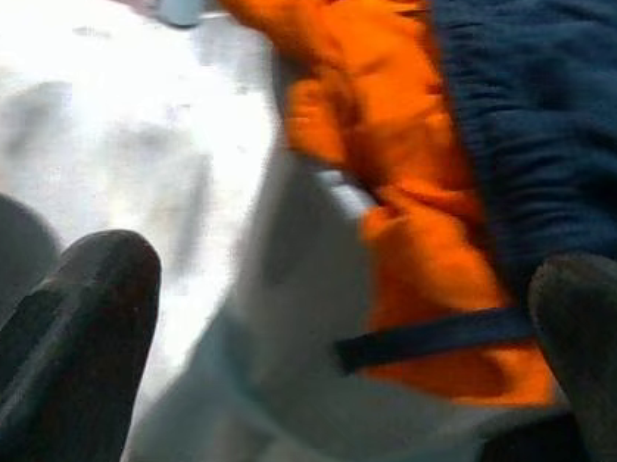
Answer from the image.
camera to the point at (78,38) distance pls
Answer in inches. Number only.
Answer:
41.0
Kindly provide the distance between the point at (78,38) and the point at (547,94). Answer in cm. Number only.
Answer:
96.7
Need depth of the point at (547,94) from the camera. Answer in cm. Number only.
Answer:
26.9
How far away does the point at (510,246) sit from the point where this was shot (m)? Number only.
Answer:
0.227
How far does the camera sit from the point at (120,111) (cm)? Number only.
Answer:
98.8
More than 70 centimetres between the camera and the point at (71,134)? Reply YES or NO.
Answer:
YES
